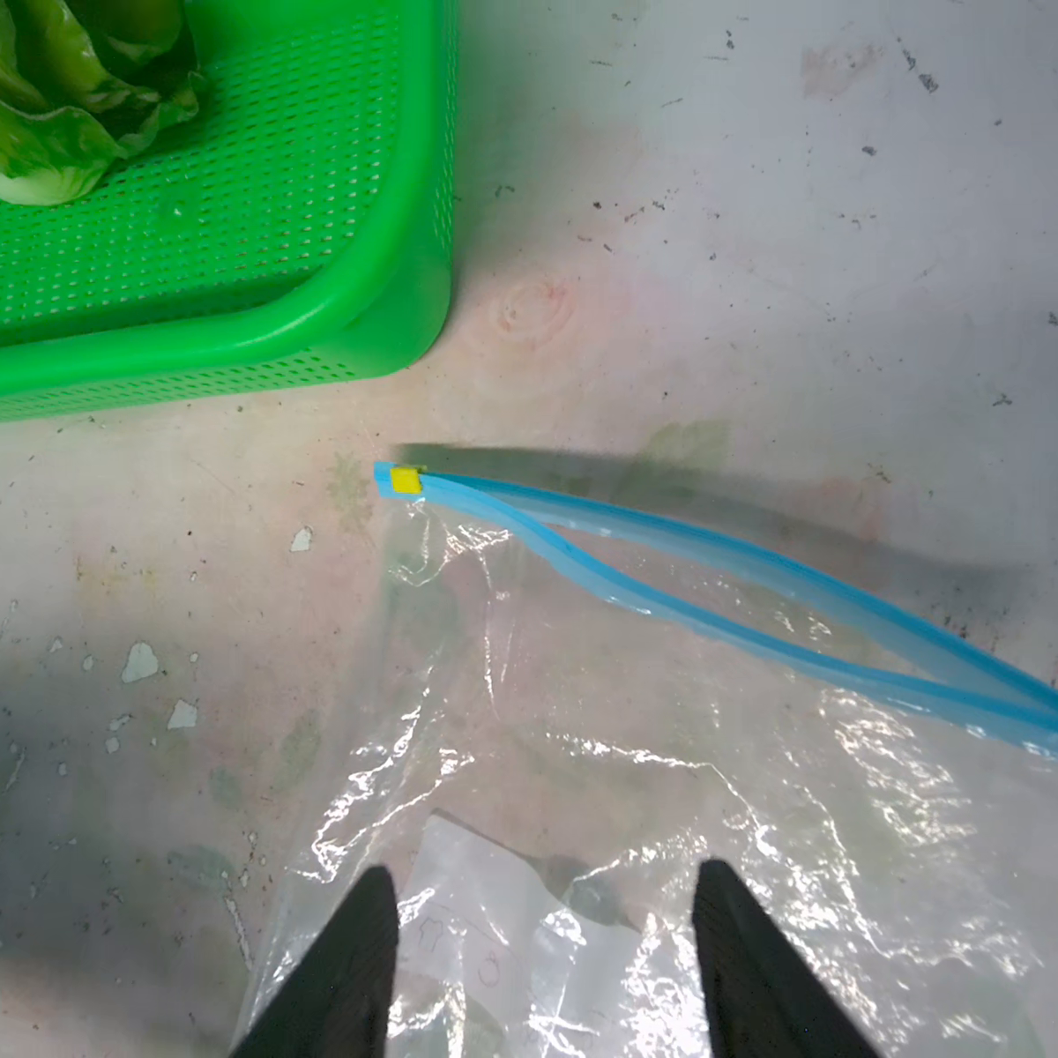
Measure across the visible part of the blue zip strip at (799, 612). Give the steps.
True size ≈ 3.3 cm
Edge pixels: (781, 662), (815, 570)
Size in pixels = √((815 − 781)² + (662 − 570)²) = 98 px
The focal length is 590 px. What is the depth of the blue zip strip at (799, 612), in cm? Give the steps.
Depth = focal length × true size ÷ size in pixels = 590 × 3.3 ÷ 98 = 19.9 cm
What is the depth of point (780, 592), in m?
0.216
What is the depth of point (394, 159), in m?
0.170
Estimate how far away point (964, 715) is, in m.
0.197
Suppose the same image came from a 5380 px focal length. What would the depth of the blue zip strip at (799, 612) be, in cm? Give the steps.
Depth = focal length × true size ÷ size in pixels = 5380 × 3.3 ÷ 98 = 181.2 cm
